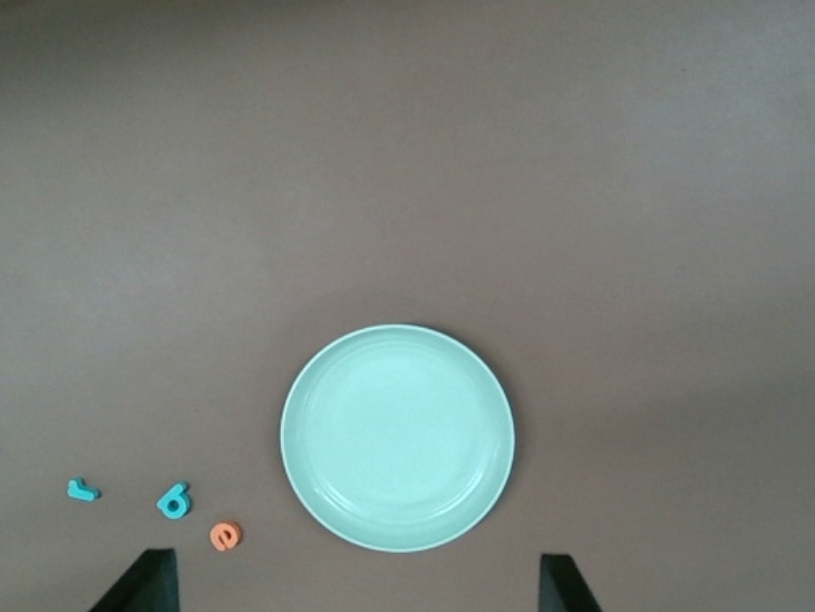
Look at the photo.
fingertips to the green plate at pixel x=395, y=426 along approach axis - 14.8 in.
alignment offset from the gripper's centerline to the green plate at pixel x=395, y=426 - 0.2 in right; 2.3 in down.
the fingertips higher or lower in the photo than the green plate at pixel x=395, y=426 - Lower.
